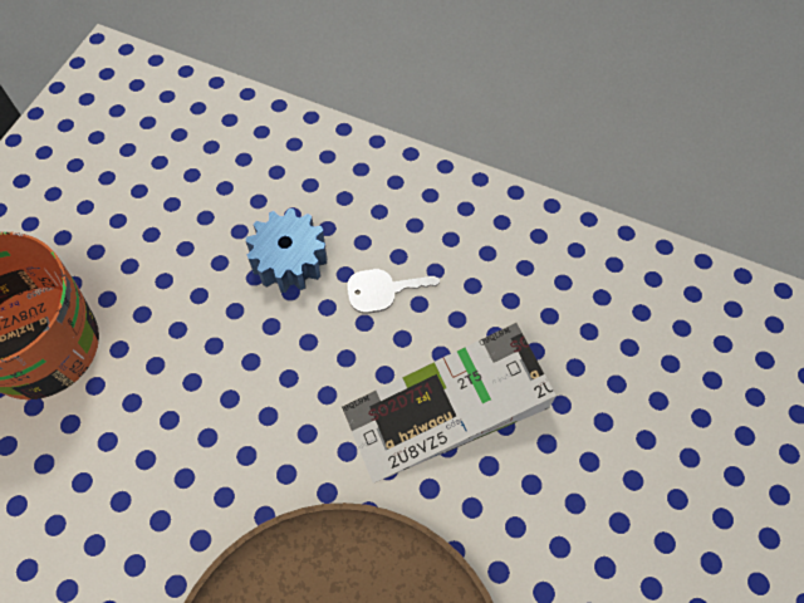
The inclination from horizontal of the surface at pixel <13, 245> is 87 degrees.
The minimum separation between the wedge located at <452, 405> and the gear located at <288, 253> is 7 cm.
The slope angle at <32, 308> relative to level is 0 degrees.
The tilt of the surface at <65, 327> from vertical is 3 degrees.
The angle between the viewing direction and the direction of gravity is 26 degrees.
